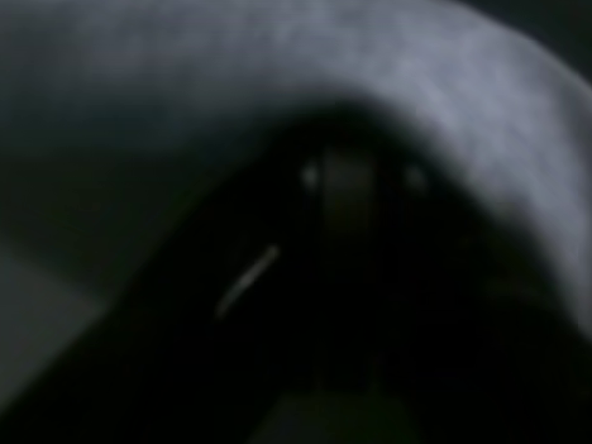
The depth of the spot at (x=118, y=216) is 10 centimeters.
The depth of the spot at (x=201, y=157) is 10 centimeters.
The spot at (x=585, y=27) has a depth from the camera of 11 centimeters.
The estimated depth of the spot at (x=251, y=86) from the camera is 10 centimeters.
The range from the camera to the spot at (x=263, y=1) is 10 centimeters.
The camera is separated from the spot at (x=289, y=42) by 10 centimeters.
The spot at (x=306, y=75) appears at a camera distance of 10 centimeters.
